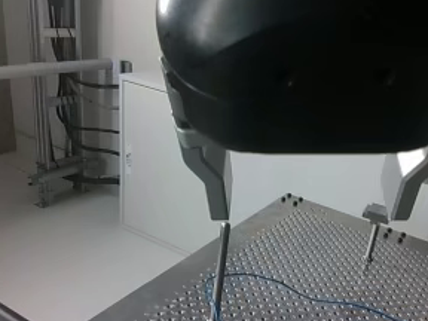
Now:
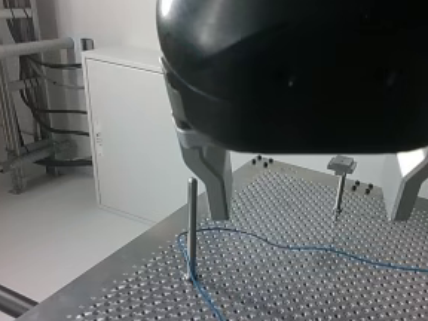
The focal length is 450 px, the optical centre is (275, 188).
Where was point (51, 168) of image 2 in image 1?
[78, 184]
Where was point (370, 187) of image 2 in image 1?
[403, 236]
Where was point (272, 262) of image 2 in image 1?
[299, 313]
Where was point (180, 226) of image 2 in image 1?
[206, 264]
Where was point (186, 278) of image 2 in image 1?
out of view
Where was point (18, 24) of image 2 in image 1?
[61, 43]
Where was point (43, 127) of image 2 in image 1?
[75, 143]
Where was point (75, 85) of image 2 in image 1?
[110, 105]
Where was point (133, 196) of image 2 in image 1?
[155, 219]
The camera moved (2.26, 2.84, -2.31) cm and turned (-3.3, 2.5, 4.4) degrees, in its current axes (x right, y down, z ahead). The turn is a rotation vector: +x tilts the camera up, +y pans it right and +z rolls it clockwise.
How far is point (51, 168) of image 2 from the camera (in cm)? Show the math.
Match in image 1: (78, 184)
Lens distortion: small
Corrected for the turn = (78, 184) rotated by (3.3, -2.5, -4.4) degrees = (53, 174)
Shift in y = 174 - 168 = 6 px, too small to triangulate
Estimated depth ≈ 231.9 cm
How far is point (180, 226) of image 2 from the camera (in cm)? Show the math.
Match in image 1: (206, 264)
Lens distortion: small
Corrected for the turn = (206, 264) rotated by (3.3, -2.5, -4.4) degrees = (191, 244)
Shift in y = 244 - 226 = 18 px
Pixels from centre = 244 - 188 = 56 px
Depth = (focal length × move down - pixels from centre × move ahead) / shift = (450 × 2.84 - 56 × (-2.31)) / 18 = (1278 - (-129.36)) / 18 = 1407.36 / 18 = 78.2 cm
